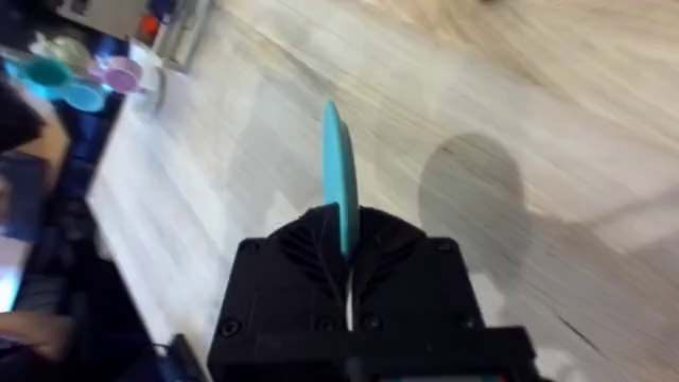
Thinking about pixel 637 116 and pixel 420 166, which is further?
pixel 420 166

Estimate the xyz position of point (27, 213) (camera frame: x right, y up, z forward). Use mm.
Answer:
(-1018, -91, 1245)

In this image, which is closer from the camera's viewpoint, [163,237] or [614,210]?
[614,210]

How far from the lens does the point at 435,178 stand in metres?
0.36

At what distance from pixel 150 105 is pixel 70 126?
27.89 inches

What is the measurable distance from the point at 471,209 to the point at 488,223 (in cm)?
1.8

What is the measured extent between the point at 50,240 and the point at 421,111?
4.428ft

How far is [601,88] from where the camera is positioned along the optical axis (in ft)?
0.93

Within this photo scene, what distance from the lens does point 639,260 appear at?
0.26m

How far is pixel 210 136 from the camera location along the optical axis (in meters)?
0.58

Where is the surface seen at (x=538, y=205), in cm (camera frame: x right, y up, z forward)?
(15.2, -1.6, 30.4)

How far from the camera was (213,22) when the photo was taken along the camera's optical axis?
23.74 inches

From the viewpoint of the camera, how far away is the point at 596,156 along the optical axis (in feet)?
0.93

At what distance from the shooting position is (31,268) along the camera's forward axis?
122.6 centimetres

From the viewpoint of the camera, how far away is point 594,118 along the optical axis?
0.934 ft

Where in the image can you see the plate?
(337,175)

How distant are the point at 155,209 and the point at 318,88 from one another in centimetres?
38.8

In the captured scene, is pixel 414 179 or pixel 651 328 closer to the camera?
pixel 651 328
